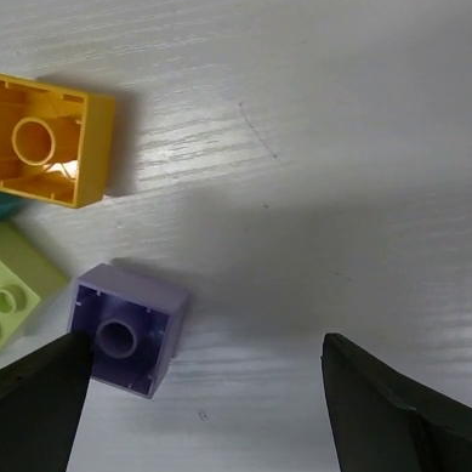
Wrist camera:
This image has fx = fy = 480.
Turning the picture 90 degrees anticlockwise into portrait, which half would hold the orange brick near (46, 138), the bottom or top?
bottom

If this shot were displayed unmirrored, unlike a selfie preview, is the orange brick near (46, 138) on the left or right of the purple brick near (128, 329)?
left

